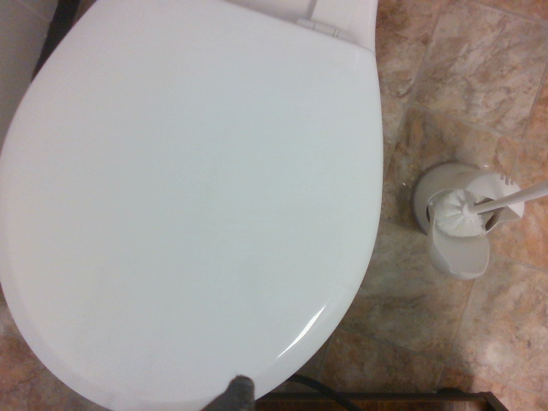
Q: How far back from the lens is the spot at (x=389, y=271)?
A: 62.4 cm
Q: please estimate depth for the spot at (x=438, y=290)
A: 62.3 cm
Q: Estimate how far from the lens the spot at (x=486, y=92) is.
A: 61.2 cm
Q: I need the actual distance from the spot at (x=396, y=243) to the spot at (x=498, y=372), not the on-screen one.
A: 19.3 cm
